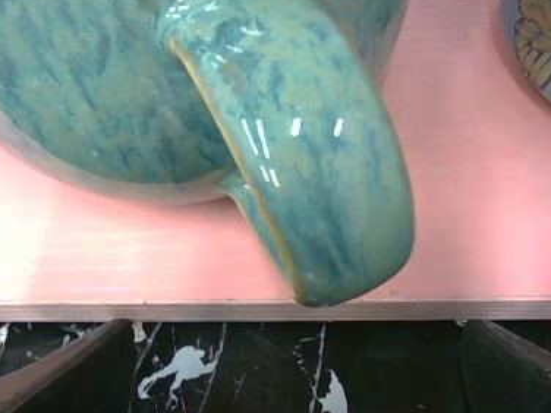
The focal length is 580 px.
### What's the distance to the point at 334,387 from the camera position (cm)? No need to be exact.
About 15 cm.

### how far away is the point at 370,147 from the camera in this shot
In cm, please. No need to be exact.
About 8 cm.

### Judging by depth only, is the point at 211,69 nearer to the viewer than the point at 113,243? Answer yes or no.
Yes.

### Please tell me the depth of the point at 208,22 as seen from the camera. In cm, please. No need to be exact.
About 9 cm.

